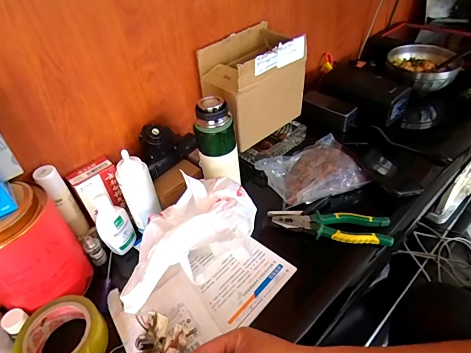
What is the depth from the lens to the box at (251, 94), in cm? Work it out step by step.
Opposite edges: (250, 26), (249, 148)
Actual size parallel to the image plane ≈ 24.8 cm
Apparent size = √((250 - 249)² + (148 - 26)²) = 122 px
Focal length ≈ 330 px
Distance from the camera = focal length · actual size / apparent size = 330 · 24.8 / 122 = 67.1 cm
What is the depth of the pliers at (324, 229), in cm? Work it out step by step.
Opposite edges: (274, 223), (392, 237)
Actual size parallel to the image plane ≈ 20.3 cm
Apparent size = √((392 - 274)² + (237 - 223)²) = 119 px
Distance from the camera = focal length · actual size / apparent size = 330 · 20.3 / 119 = 56.3 cm
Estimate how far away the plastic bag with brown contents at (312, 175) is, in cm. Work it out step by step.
Opposite edges: (254, 163), (370, 181)
Actual size parallel to the image plane ≈ 22.6 cm
Apparent size = √((370 - 254)² + (181 - 163)²) = 117 px
Distance from the camera = focal length · actual size / apparent size = 330 · 22.6 / 117 = 63.7 cm
